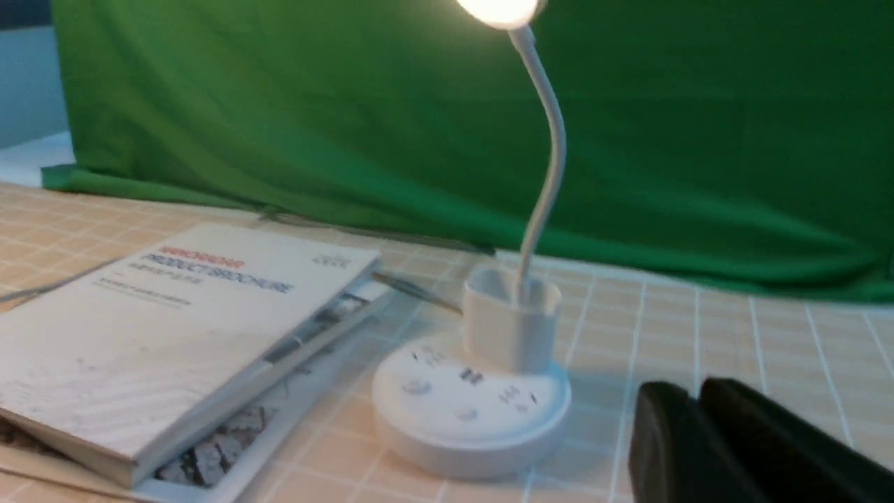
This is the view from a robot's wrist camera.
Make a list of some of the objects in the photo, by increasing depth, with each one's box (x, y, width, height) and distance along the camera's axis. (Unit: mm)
1. magazine: [0, 294, 369, 209]; 392 mm
2. white desk lamp: [372, 0, 199, 479]; 409 mm
3. green cloth: [45, 0, 849, 302]; 589 mm

